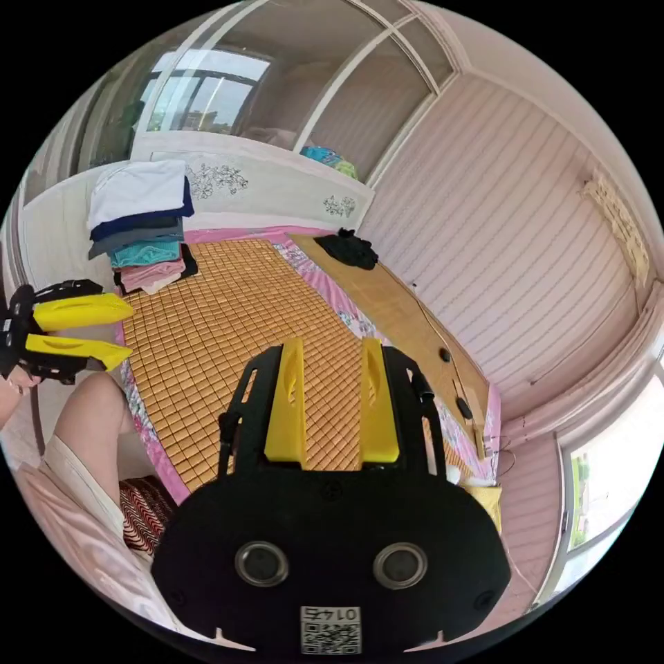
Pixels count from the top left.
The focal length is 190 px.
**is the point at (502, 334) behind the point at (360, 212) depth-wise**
no

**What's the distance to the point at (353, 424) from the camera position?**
0.59 m

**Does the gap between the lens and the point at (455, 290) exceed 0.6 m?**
yes

